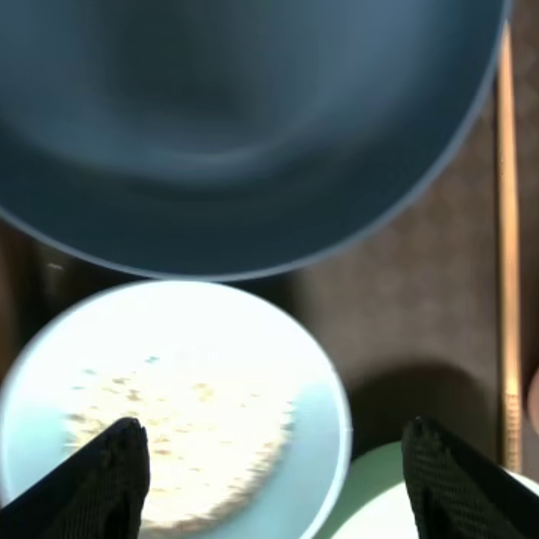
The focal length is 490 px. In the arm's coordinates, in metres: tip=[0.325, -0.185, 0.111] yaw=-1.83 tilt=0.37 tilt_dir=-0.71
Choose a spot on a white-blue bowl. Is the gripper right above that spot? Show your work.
White-blue bowl: at (183, 322)
Going straight down, the gripper lands at: (227, 323)
Error right in the image ≈ -0.017 m
Error up in the image ≈ 0.000 m
Image right, in the arm's axes = (cos(yaw), sin(yaw)) = (cos(-1.83), sin(-1.83)) = (-0.256, -0.967)
Image up, in the arm's axes = (-sin(yaw), cos(yaw)) = (0.967, -0.256)
Move = error right × image right + error up × image up = -0.017 × (-0.256, -0.967) + 0.000 × (0.967, -0.256) = (0.004, 0.016) m
Goal = tip + move = (0.325, -0.185) + (0.004, 0.016) = (0.329, -0.169) m
Distance to move = √(0.004² + 0.016²) = 0.016 m
Lined up (within 0.02 m)? 0.016 < 0.02, so yes
